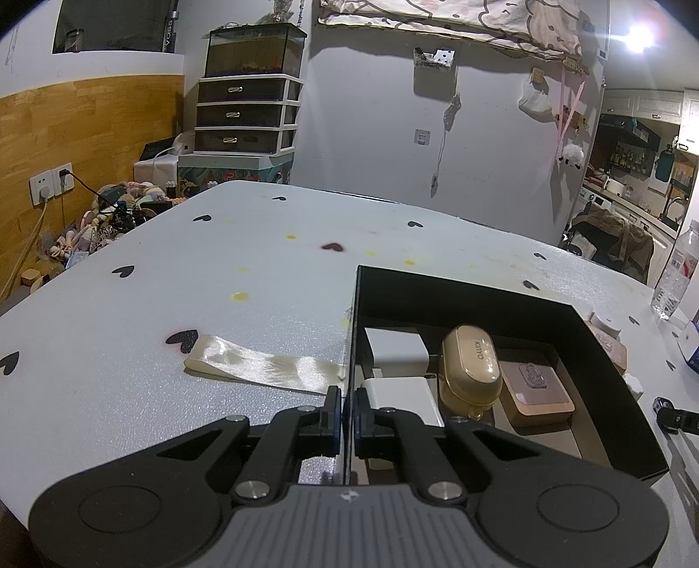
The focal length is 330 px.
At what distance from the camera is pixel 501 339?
256 mm

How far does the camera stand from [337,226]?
471mm

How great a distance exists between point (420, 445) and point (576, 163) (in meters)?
1.266

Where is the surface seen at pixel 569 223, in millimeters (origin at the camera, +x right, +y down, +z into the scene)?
(874, -378, 1039)

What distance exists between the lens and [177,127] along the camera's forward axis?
1.051 m

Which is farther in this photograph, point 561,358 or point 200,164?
point 200,164

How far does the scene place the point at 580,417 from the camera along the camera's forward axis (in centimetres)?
20.0

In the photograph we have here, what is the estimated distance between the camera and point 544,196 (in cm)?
101.3

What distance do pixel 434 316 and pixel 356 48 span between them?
3.669 ft

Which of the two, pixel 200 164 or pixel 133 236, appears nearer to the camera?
pixel 133 236

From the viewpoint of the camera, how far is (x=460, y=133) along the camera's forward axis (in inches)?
38.15

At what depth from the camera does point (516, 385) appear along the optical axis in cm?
22.3

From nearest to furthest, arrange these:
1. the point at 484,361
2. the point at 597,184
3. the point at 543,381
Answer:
the point at 484,361
the point at 543,381
the point at 597,184

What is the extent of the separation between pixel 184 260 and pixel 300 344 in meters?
0.194

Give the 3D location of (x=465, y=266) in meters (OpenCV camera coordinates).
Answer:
(0.160, -0.072, 0.426)

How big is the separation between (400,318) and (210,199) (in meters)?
0.451

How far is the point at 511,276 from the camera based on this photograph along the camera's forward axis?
428mm
